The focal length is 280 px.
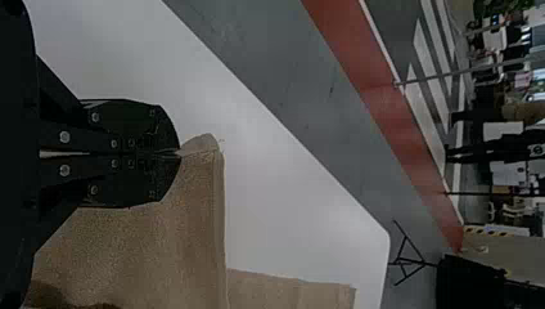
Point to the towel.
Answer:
[161, 237]

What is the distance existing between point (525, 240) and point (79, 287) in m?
7.007

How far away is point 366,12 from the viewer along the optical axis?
2.792m

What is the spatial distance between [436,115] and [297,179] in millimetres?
5087

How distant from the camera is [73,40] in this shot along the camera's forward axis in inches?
10.65

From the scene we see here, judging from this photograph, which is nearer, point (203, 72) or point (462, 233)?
point (203, 72)

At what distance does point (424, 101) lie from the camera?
4.239 m

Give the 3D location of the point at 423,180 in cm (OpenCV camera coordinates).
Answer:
(214.4, 39.2, 393.8)

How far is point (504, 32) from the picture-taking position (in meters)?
6.424

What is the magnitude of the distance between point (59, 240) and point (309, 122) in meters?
1.770

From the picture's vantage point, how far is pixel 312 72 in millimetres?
2007

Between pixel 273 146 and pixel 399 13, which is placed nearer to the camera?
pixel 273 146

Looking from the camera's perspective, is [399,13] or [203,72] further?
[399,13]

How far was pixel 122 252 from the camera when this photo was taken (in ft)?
0.942

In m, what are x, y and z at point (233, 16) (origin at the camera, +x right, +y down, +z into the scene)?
(-0.209, -0.728, 1.472)

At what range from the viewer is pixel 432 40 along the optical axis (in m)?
4.778

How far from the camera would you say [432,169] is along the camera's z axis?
436.9 centimetres

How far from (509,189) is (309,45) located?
28.315ft
